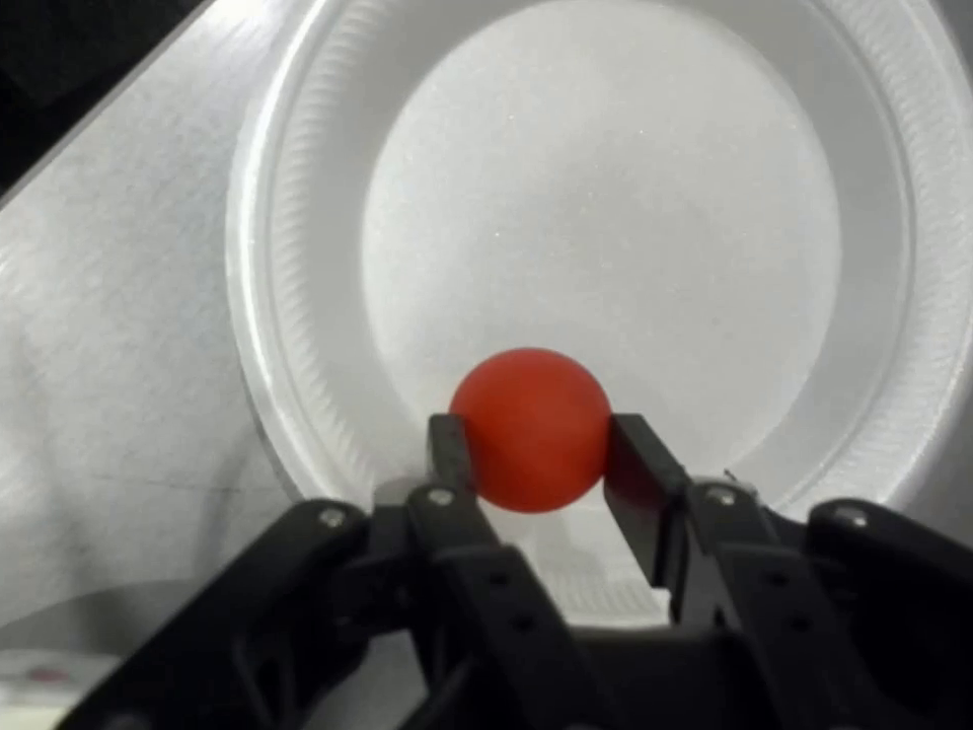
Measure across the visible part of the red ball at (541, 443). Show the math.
True span ~ 3.7 cm
Edges: (510, 350), (563, 507)
Span in the image = sqrt((563 - 510)**2 + (507 - 350)**2) = 166 px
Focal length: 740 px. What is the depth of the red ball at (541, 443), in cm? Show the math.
Distance from the camera = focal length * true span / span in the image = 740 * 3.7 / 166 = 16.5 cm
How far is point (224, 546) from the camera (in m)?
0.219
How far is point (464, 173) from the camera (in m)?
0.219
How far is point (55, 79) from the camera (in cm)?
89.9
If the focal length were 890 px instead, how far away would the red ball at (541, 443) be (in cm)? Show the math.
Distance from the camera = focal length * true span / span in the image = 890 * 3.7 / 166 = 19.8 cm
